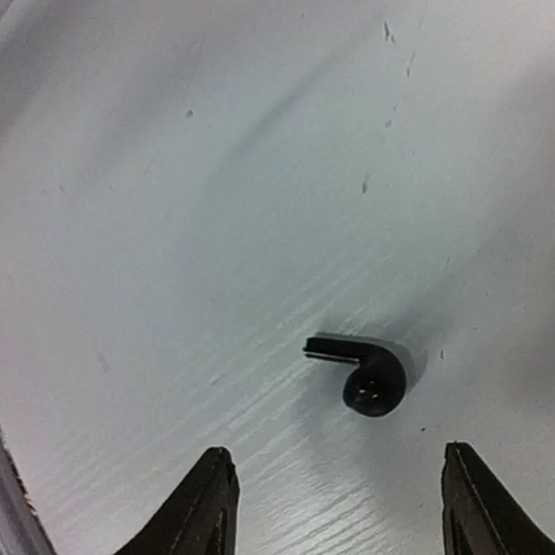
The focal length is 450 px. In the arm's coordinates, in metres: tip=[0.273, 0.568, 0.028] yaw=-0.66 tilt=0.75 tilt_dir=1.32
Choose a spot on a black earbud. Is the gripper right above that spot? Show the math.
Black earbud: pixel (375, 386)
Going straight down, the gripper lands at: (372, 446)
Error right in the picture ≈ 0.004 m
Error up in the picture ≈ 0.018 m
Picture right, in the arm's axes = (cos(yaw), sin(yaw)) = (cos(-0.66), sin(-0.66)) = (0.790, -0.613)
Picture up, in the arm's axes = (-sin(yaw), cos(yaw)) = (0.613, 0.790)
Move = error right × picture right + error up × picture up = 0.004 × (0.790, -0.613) + 0.018 × (0.613, 0.790) = (0.014, 0.012) m
Target = tip + move = (0.273, 0.568) + (0.014, 0.012) = (0.287, 0.580) m
Distance to move = √(0.014² + 0.012²) = 0.018 m
Lined up (within 0.02 m)? 0.018 < 0.02, so yes
